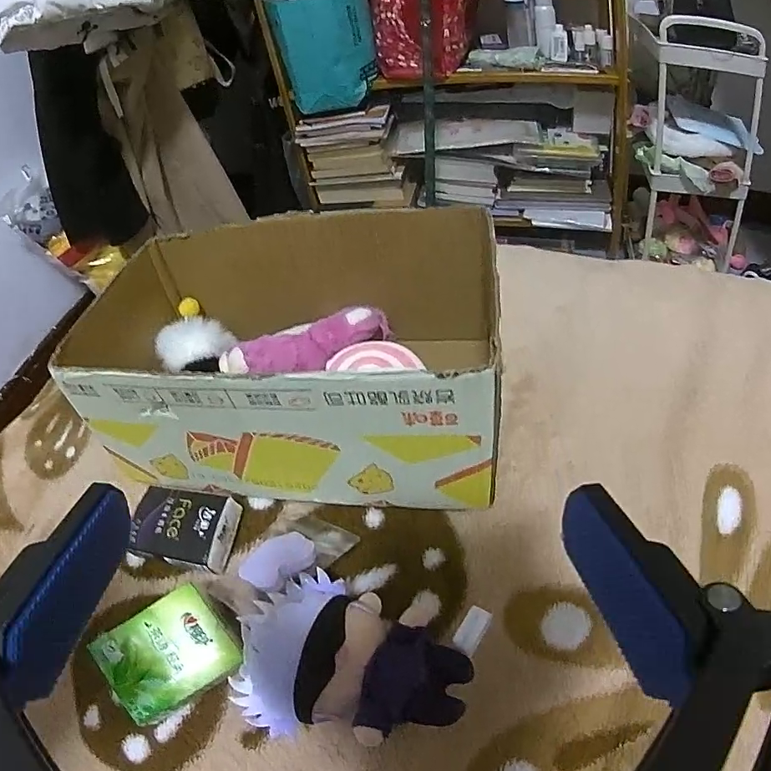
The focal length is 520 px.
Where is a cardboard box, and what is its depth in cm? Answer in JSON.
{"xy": [412, 435], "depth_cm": 23.3}
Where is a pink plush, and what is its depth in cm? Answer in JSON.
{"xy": [300, 348], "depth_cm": 30.8}
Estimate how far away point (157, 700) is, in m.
0.200
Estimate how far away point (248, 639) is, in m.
0.220
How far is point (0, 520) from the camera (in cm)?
34.6
